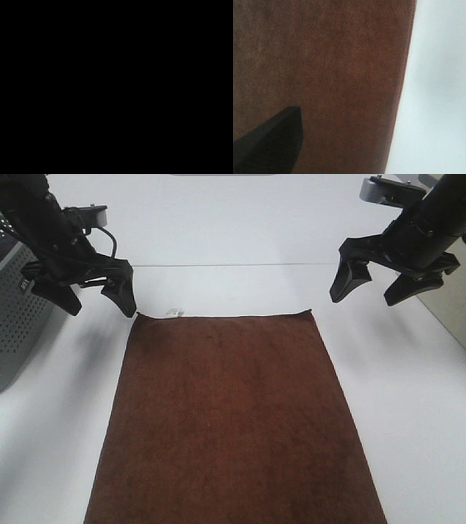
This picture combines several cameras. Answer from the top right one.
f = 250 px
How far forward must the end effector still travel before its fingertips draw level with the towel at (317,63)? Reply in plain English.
Estimated 5.9 in.
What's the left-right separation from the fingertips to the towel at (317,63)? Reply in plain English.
2.8 in to the left or so.
